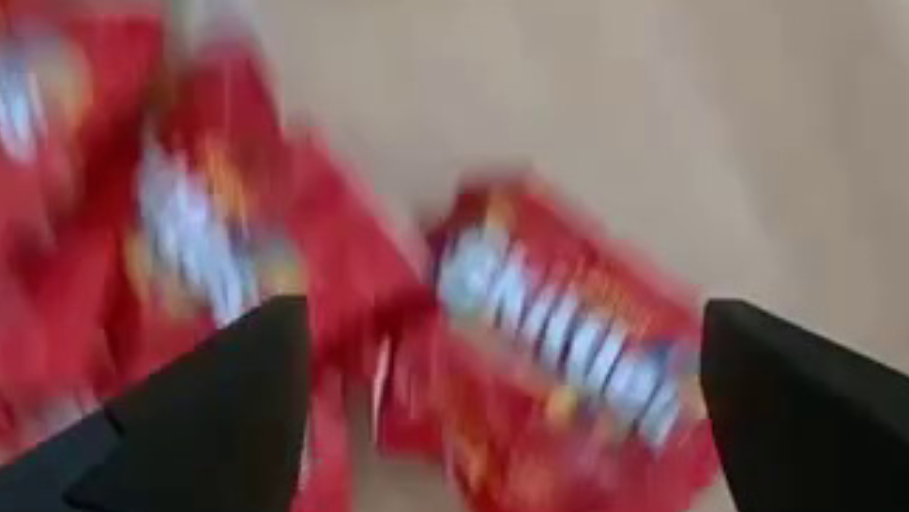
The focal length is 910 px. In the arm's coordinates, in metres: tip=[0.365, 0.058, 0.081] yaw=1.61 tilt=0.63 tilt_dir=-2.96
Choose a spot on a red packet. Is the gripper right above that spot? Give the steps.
Red packet: pixel (561, 398)
Going straight down, the gripper lands at: (516, 360)
Gap right in the picture ~ 0.009 m
Gap up in the picture ~ -0.007 m
Picture right, in the arm's axes = (cos(yaw), sin(yaw)) = (cos(1.61), sin(1.61)) = (-0.039, 0.999)
Picture up, in the arm's axes = (-sin(yaw), cos(yaw)) = (-0.999, -0.039)
Move = gap right * picture right + gap up * picture up = 0.009 * (-0.039, 0.999) + (-0.007) * (-0.999, -0.039) = (0.007, 0.009) m
Target = tip + move = (0.365, 0.058) + (0.007, 0.009) = (0.372, 0.067) m
Length of the move = sqrt(0.007**2 + 0.009**2) = 0.011 m
Lined up (within 0.02 m)? 0.011 < 0.02, so yes
